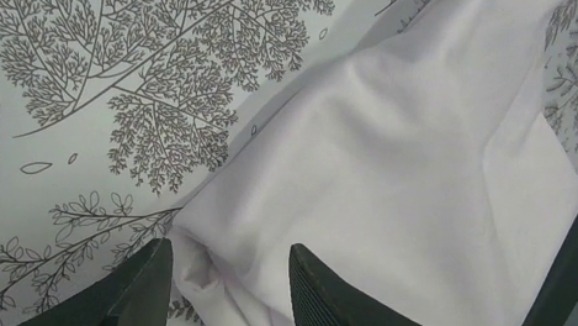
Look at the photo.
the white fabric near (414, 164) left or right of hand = right
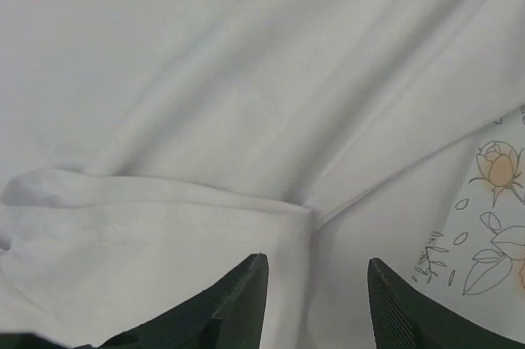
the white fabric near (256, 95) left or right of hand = left
